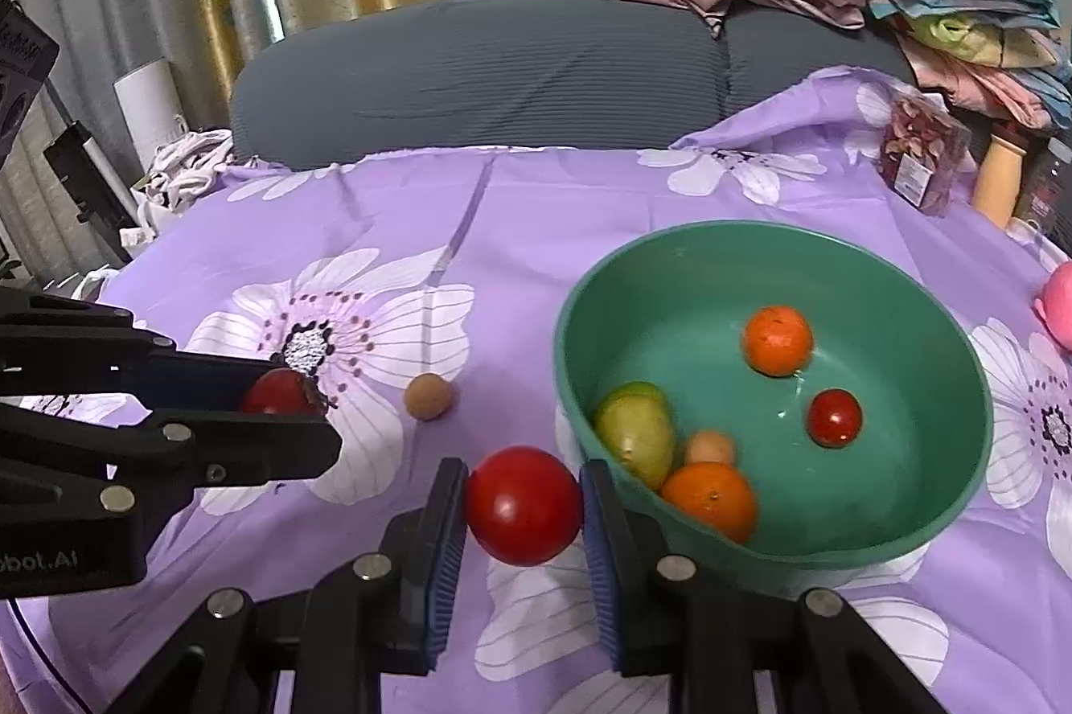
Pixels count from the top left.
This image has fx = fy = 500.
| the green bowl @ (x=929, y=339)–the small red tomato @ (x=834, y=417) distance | 6.8 centimeters. |
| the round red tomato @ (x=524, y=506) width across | 2.7 centimeters. |
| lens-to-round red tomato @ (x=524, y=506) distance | 10.4 centimeters. |
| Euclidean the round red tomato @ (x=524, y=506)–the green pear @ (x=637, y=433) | 10.2 centimeters. |
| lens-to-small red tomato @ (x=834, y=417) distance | 21.3 centimeters. |
